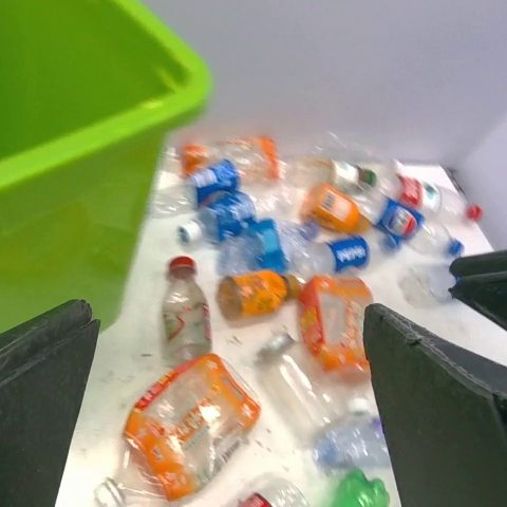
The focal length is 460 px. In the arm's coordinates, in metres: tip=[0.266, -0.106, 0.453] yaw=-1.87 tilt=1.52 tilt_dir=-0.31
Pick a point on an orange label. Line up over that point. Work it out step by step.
Orange label: at (196, 411)
Where the gripper would land: (122, 506)
Error right in the image ~ 0.064 m
Error up in the image ~ 0.092 m
Image right, in the arm's axes = (cos(yaw), sin(yaw)) = (cos(-1.87), sin(-1.87)) = (-0.295, -0.956)
Image up, in the arm's axes = (-sin(yaw), cos(yaw)) = (0.956, -0.295)
Move = error right * image right + error up * image up = 0.064 * (-0.295, -0.956) + 0.092 * (0.956, -0.295) = (0.069, -0.088) m
Goal = tip + move = (0.266, -0.106) + (0.069, -0.088) = (0.335, -0.194) m
Length of the move = sqrt(0.069**2 + (-0.088)**2) = 0.112 m
Lined up already (within 0.02 m)? 0.112 >= 0.02, so no
